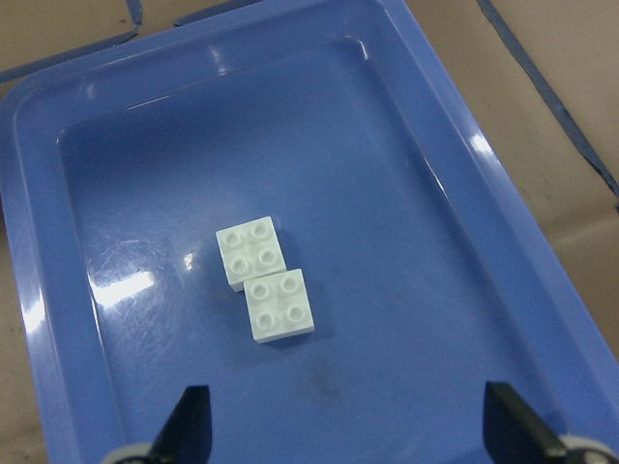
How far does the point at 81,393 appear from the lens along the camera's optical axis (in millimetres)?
237

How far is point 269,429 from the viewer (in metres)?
0.256

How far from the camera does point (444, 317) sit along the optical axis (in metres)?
0.267

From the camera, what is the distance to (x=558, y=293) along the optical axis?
9.16 inches

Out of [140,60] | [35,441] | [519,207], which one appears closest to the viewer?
[519,207]

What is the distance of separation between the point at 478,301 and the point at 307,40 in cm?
21.5

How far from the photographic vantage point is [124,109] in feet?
1.048

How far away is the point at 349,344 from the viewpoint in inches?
10.48

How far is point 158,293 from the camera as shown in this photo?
0.924ft

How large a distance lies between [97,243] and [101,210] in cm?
2.3

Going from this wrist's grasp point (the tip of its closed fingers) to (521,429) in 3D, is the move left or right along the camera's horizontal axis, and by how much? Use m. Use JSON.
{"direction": "right", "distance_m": 0.044}

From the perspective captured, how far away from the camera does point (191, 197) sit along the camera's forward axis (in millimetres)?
298

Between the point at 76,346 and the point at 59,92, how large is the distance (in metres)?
0.182

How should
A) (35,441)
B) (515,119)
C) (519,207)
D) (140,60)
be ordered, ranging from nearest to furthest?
1. (519,207)
2. (35,441)
3. (515,119)
4. (140,60)

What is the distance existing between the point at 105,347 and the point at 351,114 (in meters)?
0.215

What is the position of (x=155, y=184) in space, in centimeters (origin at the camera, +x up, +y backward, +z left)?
(3.2, -30.2, 10.5)

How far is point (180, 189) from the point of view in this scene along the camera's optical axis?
0.983 ft

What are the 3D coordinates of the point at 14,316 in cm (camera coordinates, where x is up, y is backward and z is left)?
(-5.4, -28.5, 18.9)

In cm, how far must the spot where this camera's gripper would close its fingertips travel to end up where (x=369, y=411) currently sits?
10.7

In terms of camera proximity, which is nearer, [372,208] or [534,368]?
[534,368]

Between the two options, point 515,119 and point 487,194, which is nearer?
point 487,194

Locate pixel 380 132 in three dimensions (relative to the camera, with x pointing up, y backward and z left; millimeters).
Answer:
(67, -302, -46)

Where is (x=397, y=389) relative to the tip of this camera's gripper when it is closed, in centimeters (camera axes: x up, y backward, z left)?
(-3.2, -9.7, -3.7)

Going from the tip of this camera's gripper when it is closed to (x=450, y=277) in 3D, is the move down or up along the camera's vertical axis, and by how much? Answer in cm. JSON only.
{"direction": "up", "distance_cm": 3.0}

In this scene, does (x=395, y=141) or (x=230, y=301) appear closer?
(x=230, y=301)

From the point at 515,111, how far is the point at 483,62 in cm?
4.3

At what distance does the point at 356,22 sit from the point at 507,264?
0.191 meters
